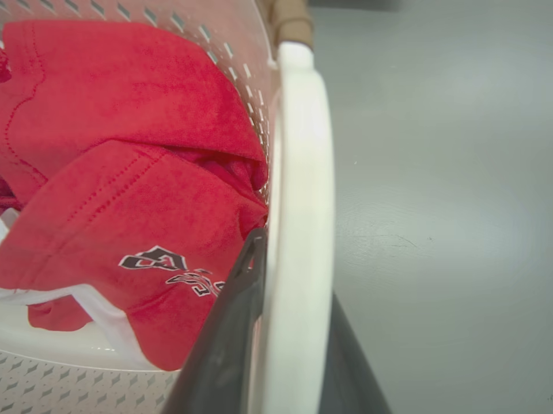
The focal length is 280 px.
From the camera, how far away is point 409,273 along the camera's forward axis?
0.766 feet

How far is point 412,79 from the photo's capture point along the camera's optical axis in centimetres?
27.7

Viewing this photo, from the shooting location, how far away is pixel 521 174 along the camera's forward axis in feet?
0.928

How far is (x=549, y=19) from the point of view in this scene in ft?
0.970

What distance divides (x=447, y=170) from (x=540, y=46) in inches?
7.78

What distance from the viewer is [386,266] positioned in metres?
0.233

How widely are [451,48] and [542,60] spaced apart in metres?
0.101

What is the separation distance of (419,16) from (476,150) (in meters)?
0.170

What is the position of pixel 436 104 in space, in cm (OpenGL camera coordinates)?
(15.4, 9.9, -26.9)

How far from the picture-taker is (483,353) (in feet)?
0.732

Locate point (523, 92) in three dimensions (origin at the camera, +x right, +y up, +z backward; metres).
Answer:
(0.270, 0.126, -0.296)

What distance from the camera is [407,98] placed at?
272 mm

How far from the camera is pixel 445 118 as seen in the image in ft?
0.877

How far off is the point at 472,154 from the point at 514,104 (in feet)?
0.326

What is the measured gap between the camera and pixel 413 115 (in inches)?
10.53

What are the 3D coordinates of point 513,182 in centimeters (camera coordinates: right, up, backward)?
(24.2, 2.6, -27.5)
